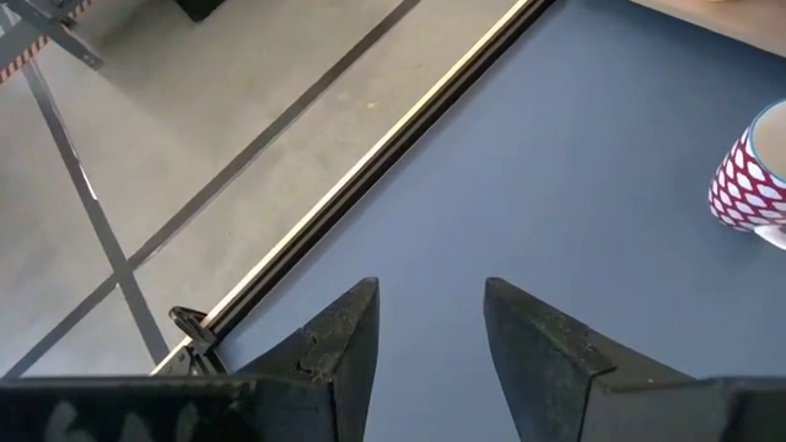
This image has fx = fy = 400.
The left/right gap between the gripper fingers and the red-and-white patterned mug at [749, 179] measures 26.0 centimeters right.
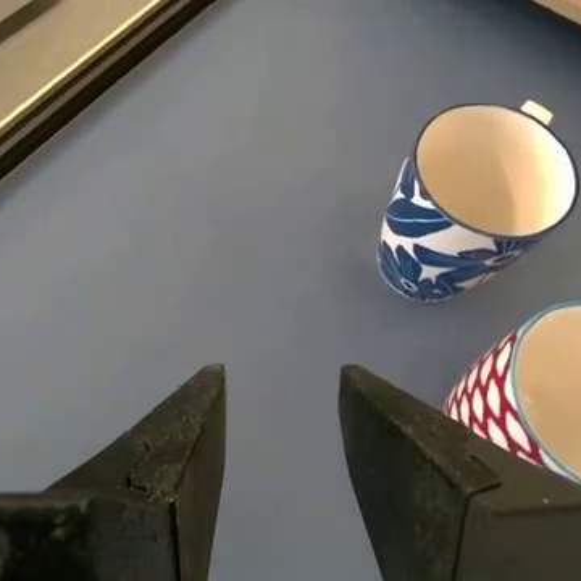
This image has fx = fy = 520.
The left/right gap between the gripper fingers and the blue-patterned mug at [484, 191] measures 13.2 centimeters right.
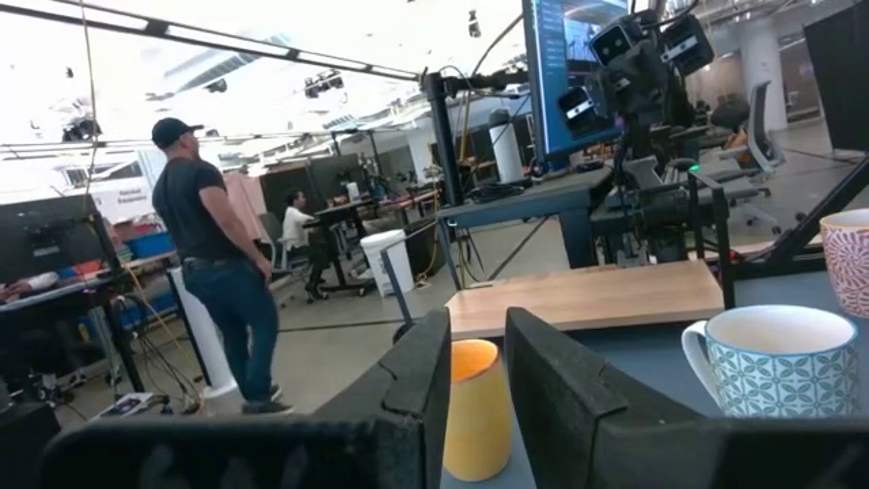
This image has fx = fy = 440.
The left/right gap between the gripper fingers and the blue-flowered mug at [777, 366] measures 16.3 centimeters right.
